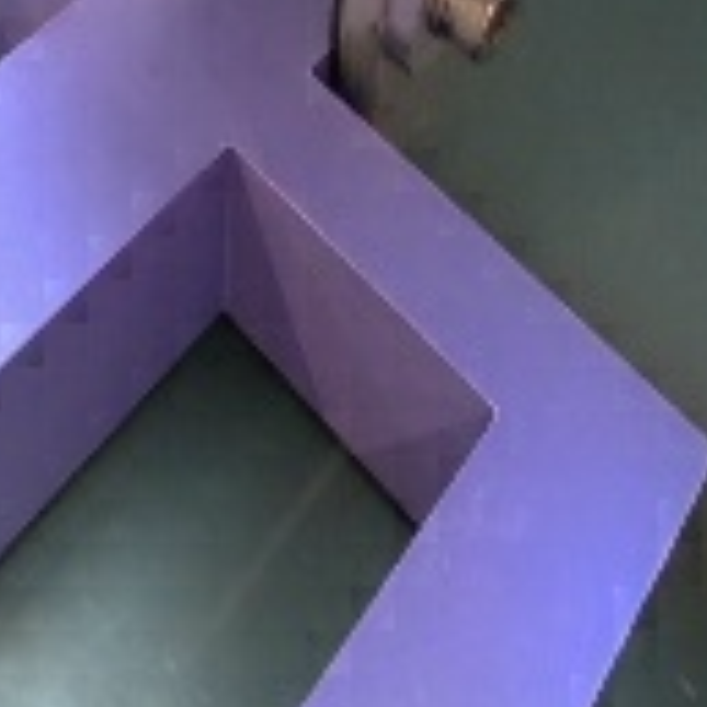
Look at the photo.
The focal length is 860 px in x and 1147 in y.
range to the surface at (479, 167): 16.0cm
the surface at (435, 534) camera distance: 9.8cm
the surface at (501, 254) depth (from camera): 11.5cm
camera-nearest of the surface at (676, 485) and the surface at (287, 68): the surface at (676, 485)
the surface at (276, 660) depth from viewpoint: 11.9cm
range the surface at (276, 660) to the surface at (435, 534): 3.3cm
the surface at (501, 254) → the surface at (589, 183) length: 5.5cm
